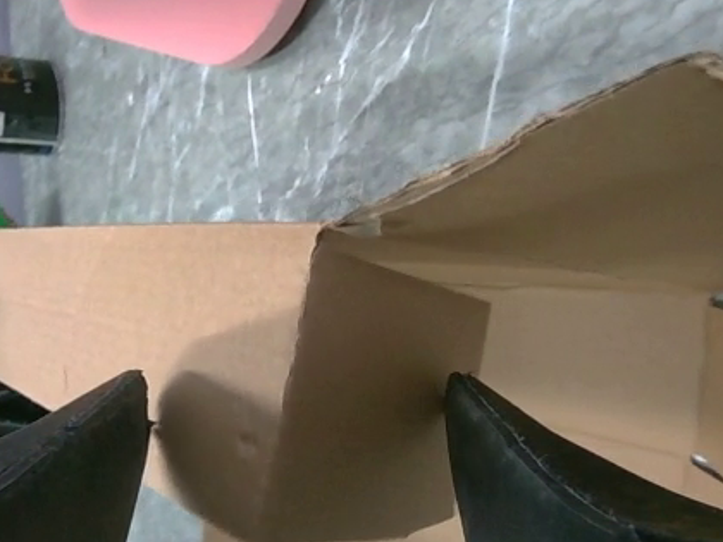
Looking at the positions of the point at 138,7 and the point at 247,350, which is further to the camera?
the point at 138,7

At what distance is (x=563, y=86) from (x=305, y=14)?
18.4 cm

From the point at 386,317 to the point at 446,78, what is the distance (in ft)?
0.740

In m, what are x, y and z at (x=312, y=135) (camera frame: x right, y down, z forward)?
(-0.030, -0.081, 0.407)

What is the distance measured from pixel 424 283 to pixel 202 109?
399 mm

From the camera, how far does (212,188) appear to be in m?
0.492

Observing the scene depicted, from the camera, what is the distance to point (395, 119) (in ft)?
1.172

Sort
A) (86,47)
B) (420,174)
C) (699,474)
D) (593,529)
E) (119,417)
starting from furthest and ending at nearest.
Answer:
1. (86,47)
2. (420,174)
3. (699,474)
4. (119,417)
5. (593,529)

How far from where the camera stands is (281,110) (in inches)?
16.85

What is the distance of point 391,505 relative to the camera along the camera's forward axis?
143 millimetres

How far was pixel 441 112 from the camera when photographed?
335 mm

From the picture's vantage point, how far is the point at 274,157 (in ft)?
1.424

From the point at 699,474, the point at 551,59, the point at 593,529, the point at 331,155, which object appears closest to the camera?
the point at 593,529

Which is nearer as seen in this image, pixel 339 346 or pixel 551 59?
pixel 339 346

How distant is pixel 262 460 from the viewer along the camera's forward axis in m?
0.122

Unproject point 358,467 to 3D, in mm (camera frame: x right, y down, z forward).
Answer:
(-1, 39, 134)

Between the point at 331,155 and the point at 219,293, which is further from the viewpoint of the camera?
the point at 331,155

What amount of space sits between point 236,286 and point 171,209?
0.426 meters

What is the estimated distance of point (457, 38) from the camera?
12.89 inches

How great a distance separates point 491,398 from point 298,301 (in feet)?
0.131

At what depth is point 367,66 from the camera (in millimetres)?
371

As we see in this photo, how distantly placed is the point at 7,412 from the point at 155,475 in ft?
0.661

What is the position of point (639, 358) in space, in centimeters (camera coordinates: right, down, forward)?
(10.6, 3.4, 26.5)
